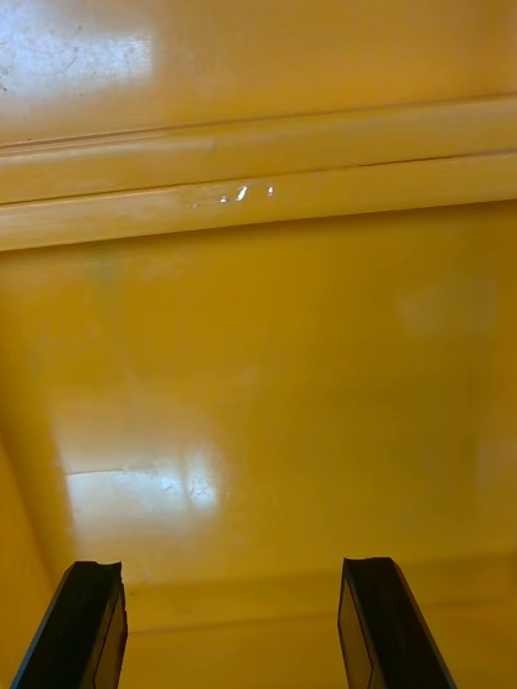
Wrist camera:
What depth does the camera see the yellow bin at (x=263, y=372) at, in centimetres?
The yellow bin at (x=263, y=372) lies at roughly 25.6 centimetres from the camera.
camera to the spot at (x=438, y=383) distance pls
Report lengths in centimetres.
The estimated depth of the spot at (x=438, y=383) from the camera is 26.4 centimetres.
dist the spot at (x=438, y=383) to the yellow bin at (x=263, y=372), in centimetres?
The distance separating the spot at (x=438, y=383) and the yellow bin at (x=263, y=372) is roughly 9.4 centimetres.
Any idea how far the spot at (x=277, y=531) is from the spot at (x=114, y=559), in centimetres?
The spot at (x=277, y=531) and the spot at (x=114, y=559) sit about 10.4 centimetres from each other.
